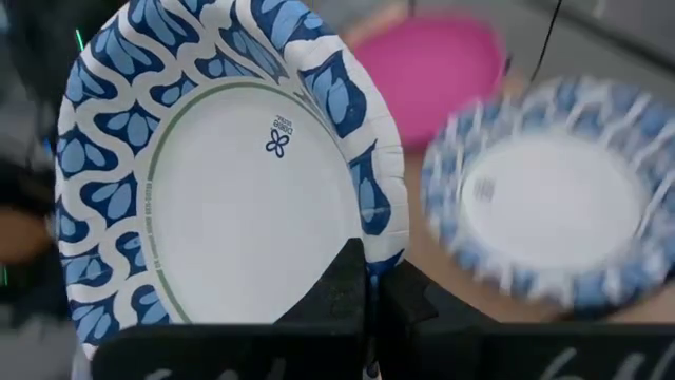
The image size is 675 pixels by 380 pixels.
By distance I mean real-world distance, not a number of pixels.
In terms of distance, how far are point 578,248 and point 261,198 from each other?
0.218m

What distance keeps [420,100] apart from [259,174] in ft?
0.865

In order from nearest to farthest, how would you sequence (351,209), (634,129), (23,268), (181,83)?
(351,209)
(181,83)
(634,129)
(23,268)

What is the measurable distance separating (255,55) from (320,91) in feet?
0.163

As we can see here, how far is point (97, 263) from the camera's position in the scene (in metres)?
0.159

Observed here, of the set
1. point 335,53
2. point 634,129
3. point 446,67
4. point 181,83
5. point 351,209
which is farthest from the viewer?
point 446,67

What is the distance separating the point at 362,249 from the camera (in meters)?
0.095

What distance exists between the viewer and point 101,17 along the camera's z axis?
1.164ft

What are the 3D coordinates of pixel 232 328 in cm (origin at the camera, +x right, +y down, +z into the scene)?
(-1.0, 1.4, 3.5)

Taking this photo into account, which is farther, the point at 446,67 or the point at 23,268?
the point at 23,268

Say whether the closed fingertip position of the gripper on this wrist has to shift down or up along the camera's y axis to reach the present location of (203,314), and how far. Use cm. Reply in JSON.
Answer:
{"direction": "down", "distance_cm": 3.9}

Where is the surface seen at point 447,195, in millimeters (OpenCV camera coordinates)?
(90, 2, 276)

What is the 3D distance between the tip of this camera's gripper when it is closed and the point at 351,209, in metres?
0.022

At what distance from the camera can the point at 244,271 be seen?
0.154m

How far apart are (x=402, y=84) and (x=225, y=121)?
27.7 centimetres

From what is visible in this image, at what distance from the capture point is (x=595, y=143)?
26.5 cm

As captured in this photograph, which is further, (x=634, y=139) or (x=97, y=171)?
(x=634, y=139)

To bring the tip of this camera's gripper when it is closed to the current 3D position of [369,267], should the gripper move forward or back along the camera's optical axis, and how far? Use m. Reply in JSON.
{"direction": "back", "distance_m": 0.025}

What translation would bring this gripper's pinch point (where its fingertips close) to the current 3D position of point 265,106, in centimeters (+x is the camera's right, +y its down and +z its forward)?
(-4.0, -5.5, 3.3)

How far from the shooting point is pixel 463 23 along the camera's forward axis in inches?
14.99

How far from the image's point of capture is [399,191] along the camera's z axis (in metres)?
0.084

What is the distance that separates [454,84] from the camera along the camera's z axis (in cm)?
35.6

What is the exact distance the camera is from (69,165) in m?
0.152

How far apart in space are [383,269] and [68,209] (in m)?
0.151

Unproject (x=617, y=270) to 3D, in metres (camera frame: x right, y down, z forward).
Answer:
(0.168, 0.046, 0.202)

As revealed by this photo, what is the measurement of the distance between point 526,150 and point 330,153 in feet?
0.753
